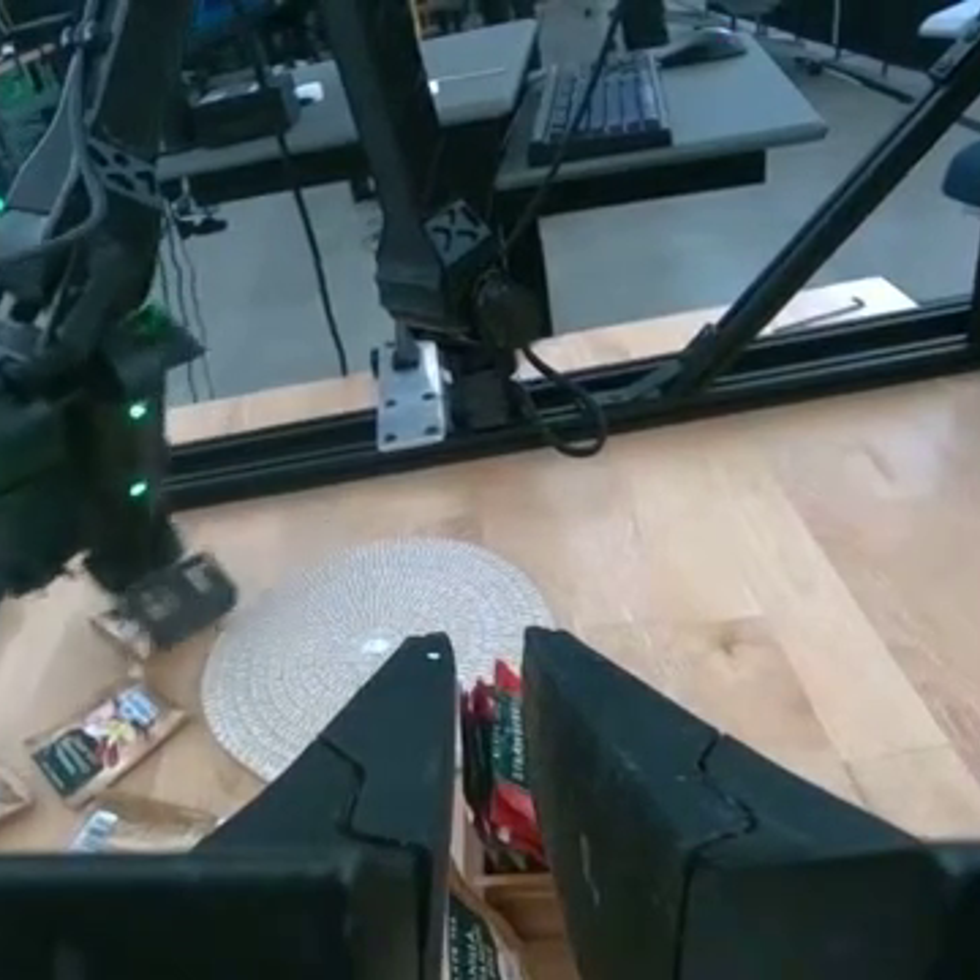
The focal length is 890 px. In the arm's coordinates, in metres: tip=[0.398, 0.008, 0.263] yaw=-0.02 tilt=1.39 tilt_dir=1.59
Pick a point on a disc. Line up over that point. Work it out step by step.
Disc: at (338, 641)
Going straight down, the gripper lands: below the picture
Error right in the picture ~ -0.096 m
Error up in the picture ~ 0.312 m
Picture right, in the arm's axes = (cos(yaw), sin(yaw)) = (cos(-0.02), sin(-0.02)) = (1.000, -0.020)
Picture up, in the arm's axes = (-sin(yaw), cos(yaw)) = (0.020, 1.000)
Move = error right * picture right + error up * picture up = -0.096 * (1.000, -0.020) + 0.312 * (0.020, 1.000) = (-0.090, 0.314) m
Target = tip + move = (0.398, 0.008) + (-0.090, 0.314) = (0.308, 0.322) m
Distance to move = sqrt((-0.090)**2 + 0.314**2) = 0.327 m
Lined up to begin with (within 0.02 m)? 0.327 >= 0.02, so no
